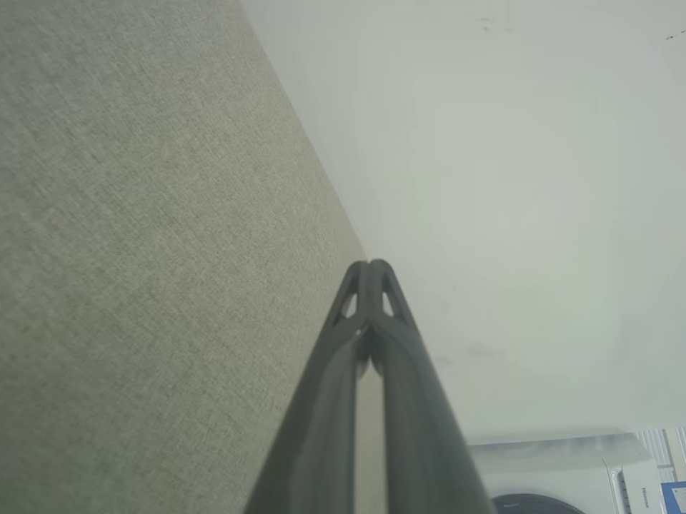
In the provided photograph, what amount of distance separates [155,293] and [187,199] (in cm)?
6.0

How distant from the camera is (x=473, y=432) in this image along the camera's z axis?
114.2cm

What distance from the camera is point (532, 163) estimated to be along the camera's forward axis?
22.66 inches

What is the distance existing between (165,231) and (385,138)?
468 millimetres

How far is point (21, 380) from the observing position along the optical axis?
131 millimetres

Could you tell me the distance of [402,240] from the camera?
71.6 centimetres

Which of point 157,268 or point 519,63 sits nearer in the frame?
point 157,268

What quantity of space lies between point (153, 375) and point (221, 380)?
0.043 metres

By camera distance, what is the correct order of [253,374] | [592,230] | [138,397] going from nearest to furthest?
1. [138,397]
2. [253,374]
3. [592,230]

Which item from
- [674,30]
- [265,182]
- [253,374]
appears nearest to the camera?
[253,374]

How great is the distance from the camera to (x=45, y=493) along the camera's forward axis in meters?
0.132

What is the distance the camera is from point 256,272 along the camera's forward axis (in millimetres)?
256

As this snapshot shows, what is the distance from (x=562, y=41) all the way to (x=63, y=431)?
65.2 centimetres

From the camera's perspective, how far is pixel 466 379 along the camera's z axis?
38.58 inches

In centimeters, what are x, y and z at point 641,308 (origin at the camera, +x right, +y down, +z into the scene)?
(69.4, 12.1, 73.8)

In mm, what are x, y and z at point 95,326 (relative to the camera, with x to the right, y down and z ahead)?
(-102, 29, 156)

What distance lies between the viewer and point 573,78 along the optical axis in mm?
487

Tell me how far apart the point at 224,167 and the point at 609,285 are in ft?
2.729

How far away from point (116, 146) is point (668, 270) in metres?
0.960

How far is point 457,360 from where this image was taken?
93.3 cm

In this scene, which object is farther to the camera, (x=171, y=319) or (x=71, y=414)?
(x=171, y=319)

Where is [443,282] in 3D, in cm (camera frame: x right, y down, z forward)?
(22.5, 5.5, 77.0)

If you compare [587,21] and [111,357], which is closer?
[111,357]
